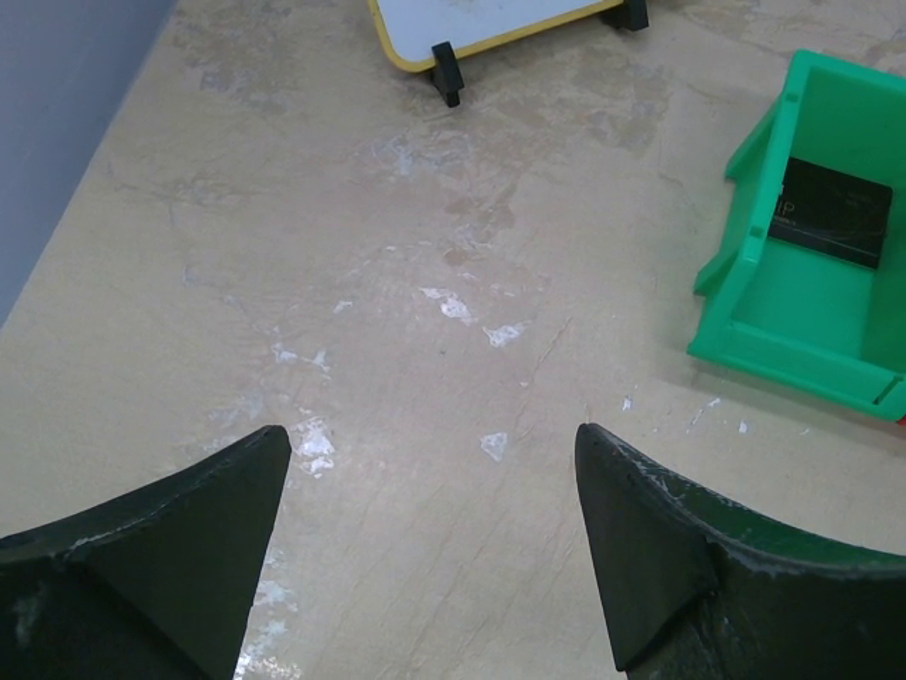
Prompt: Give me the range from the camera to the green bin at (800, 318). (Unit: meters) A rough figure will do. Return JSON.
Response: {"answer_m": 0.35}

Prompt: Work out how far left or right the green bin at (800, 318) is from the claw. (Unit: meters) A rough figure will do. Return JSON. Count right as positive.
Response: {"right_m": 0.23}

